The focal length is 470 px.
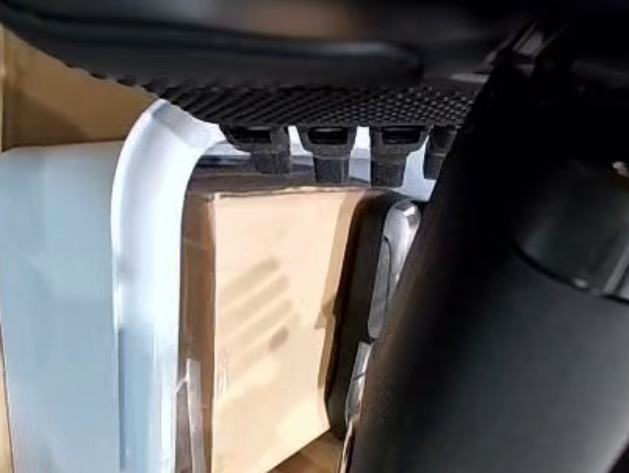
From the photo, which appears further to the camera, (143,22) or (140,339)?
(140,339)

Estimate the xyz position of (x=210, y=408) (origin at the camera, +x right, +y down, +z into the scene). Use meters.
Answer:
(-0.086, 0.143, 0.416)

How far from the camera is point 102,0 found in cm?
5.2

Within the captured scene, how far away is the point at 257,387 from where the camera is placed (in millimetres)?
444

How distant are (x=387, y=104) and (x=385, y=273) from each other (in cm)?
39.0

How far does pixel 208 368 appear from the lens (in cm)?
41.0

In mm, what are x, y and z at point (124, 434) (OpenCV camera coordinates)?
(-105, 111, 284)

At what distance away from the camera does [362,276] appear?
1.544 feet

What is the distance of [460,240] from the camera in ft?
0.19

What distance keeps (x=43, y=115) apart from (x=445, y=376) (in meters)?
0.52

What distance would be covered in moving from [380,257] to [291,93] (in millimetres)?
383

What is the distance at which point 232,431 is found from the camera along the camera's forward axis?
1.422 feet

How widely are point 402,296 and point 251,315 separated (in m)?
0.36

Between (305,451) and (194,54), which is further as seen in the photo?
(305,451)

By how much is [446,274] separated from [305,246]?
38.9 centimetres

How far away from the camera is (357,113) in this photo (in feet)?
0.29

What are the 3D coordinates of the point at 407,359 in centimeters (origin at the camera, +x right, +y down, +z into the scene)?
(1.4, 1.8, 6.9)

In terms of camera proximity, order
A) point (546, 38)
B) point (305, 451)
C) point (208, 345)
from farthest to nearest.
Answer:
point (305, 451)
point (208, 345)
point (546, 38)

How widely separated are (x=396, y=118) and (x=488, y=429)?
0.185 feet

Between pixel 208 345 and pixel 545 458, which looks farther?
pixel 208 345

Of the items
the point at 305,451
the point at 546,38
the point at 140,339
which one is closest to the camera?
the point at 546,38

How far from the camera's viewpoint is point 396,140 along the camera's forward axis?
5.08 inches

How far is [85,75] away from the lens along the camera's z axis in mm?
489
